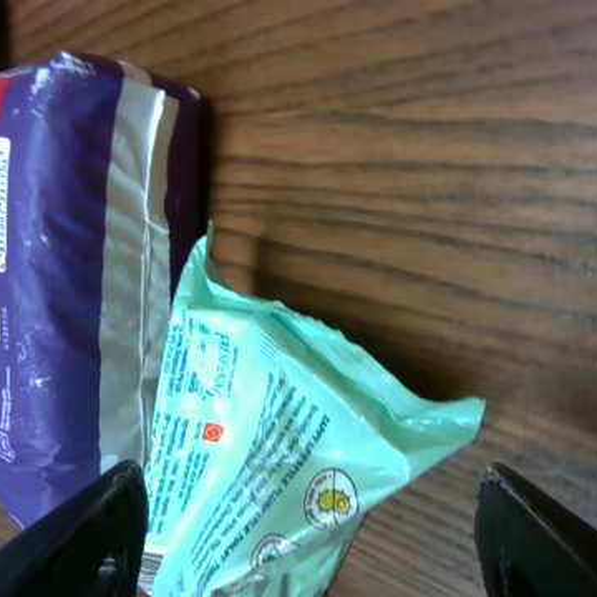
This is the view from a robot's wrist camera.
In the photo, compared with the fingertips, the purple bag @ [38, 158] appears higher.
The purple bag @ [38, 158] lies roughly 10cm from the fingertips.
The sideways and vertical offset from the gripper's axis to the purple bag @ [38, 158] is 6cm left and 5cm up.
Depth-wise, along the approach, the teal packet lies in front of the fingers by 2cm.
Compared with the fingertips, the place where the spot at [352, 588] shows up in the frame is lower.
